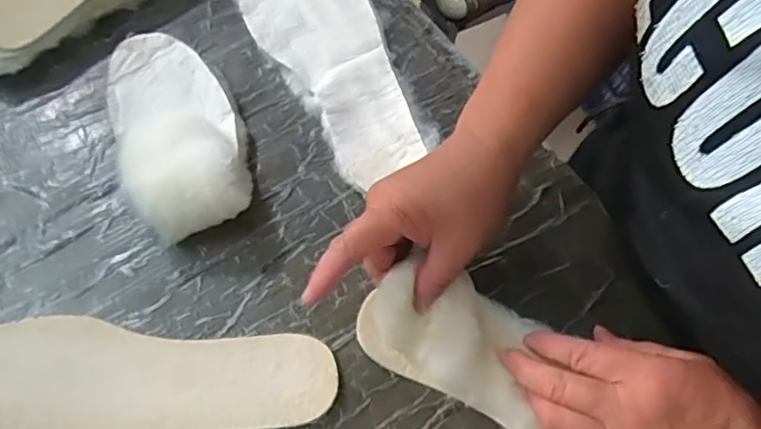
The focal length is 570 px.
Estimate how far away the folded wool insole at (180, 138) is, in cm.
43.7
